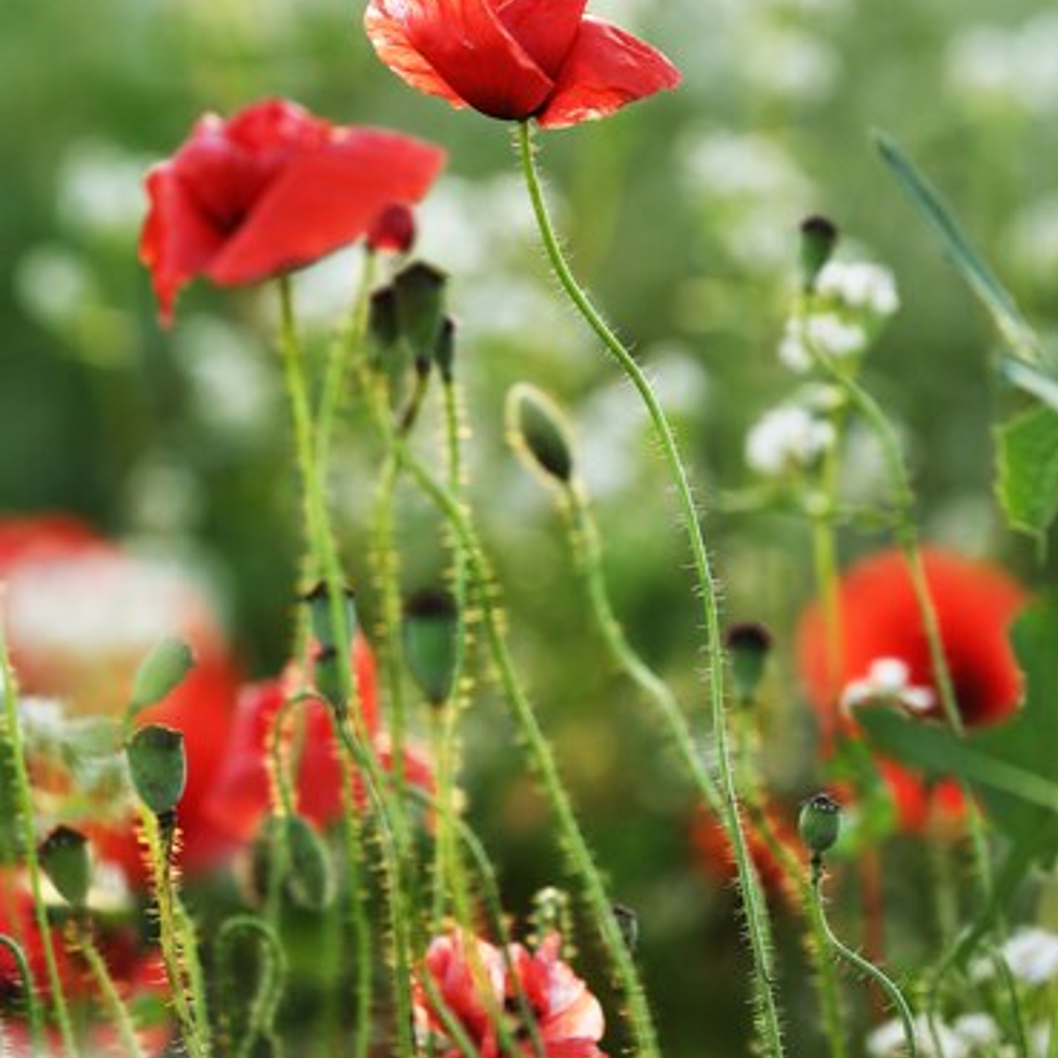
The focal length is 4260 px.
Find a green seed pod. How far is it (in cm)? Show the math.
Position in the image: (434, 646)
Opposite edges: (428, 592), (437, 706)
Size in pixels = √((437 - 428)² + (706 - 592)²) = 114 px
Actual size ≈ 1.9 cm
Distance = focal length · actual size / size in pixels = 4260 · 1.9 / 114 = 71.0 cm
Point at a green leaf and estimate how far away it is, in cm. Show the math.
Position in the image: (961, 250)
Opposite edges: (881, 136), (1036, 365)
Size in pixels = √((1036 - 881)² + (365 - 136)²) = 277 px
Actual size ≈ 4.5 cm
Distance = focal length · actual size / size in pixels = 4260 · 4.5 / 277 = 69.2 cm
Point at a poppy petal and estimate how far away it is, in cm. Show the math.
Position in the image: (325, 202)
Opposite edges: (207, 276), (425, 141)
Size in pixels = √((425 - 207)² + (276 - 141)²) = 256 px
Actual size ≈ 4.3 cm
Distance = focal length · actual size / size in pixels = 4260 · 4.3 / 256 = 71.6 cm
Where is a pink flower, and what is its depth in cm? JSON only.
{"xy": [474, 1010], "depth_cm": 74.8}
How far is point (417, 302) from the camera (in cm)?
73.6
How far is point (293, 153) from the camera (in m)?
0.735
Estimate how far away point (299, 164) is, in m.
0.724
